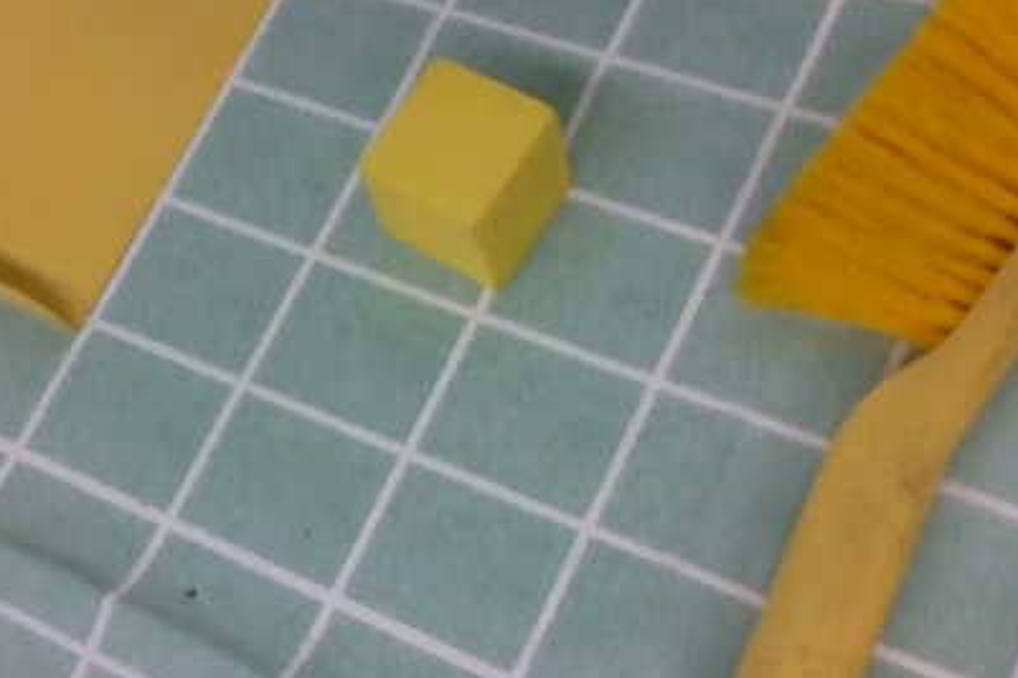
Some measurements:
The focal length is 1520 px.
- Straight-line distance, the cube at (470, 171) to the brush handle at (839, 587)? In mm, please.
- Around 121 millimeters
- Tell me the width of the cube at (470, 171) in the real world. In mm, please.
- Around 47 millimeters
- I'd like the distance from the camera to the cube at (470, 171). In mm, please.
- Around 350 millimeters
